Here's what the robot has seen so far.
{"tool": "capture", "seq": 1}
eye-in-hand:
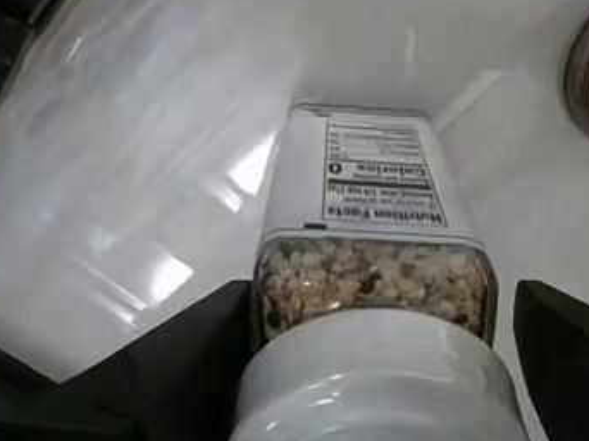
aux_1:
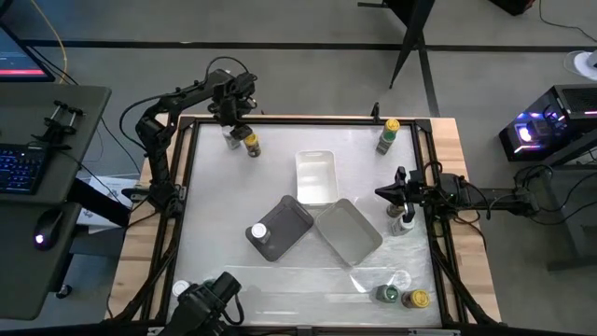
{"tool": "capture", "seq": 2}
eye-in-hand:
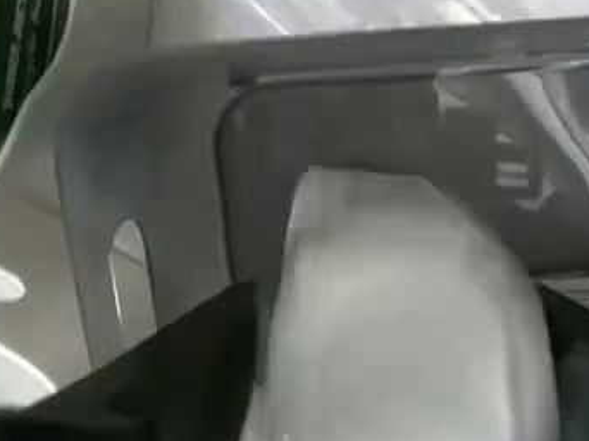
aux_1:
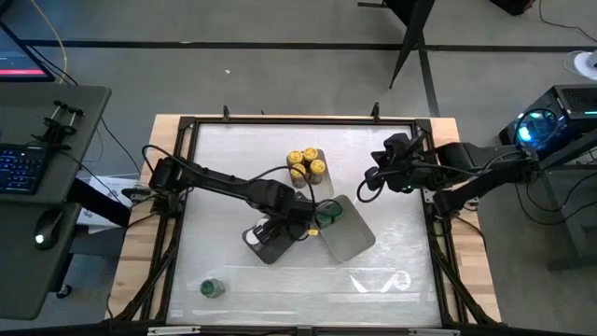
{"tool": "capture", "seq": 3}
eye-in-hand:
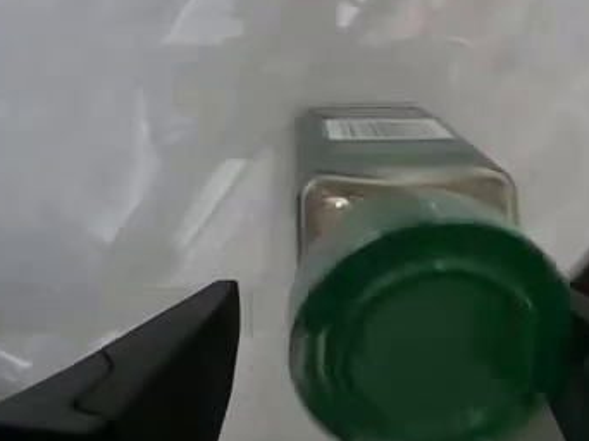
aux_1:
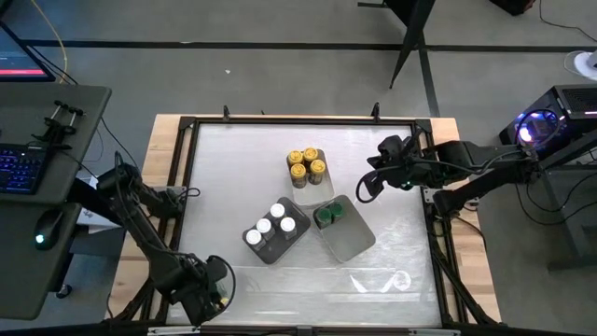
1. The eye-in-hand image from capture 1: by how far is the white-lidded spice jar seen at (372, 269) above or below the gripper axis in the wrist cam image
1.9cm up.
